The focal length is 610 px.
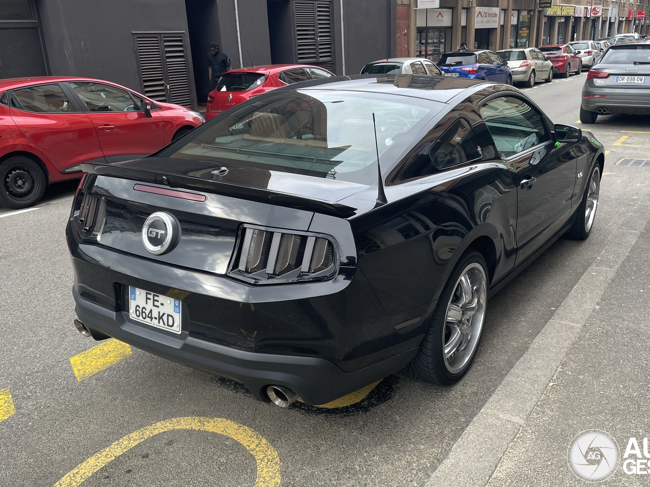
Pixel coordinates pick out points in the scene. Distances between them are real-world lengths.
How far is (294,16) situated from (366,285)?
19752 mm

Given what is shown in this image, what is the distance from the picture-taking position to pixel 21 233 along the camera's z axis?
6.23 metres

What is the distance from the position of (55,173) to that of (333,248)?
20.8ft

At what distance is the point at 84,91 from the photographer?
26.4 feet

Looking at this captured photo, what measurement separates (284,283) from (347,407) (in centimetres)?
99

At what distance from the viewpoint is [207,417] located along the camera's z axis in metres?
2.99

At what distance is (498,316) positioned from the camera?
4.02 meters

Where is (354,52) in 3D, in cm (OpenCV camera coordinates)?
(115, -753, 2405)

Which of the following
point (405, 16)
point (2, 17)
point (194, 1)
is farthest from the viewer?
point (405, 16)

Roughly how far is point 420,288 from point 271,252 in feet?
2.45

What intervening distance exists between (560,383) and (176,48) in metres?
15.3

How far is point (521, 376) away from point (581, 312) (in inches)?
39.9

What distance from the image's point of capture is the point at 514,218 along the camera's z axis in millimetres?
3639

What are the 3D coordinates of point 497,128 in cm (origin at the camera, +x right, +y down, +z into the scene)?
(110, -73, 386)

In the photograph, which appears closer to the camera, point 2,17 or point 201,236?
point 201,236

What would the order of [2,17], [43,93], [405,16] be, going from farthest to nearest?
[405,16]
[2,17]
[43,93]

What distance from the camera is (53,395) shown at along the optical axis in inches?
126

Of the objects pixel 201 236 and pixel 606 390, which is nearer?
pixel 201 236

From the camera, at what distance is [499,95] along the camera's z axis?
12.9 feet

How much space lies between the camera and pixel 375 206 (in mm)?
2528

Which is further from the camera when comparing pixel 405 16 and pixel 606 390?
pixel 405 16

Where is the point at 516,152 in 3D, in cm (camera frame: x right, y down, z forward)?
(123, -59, 390)

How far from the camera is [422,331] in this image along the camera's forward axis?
9.29 feet
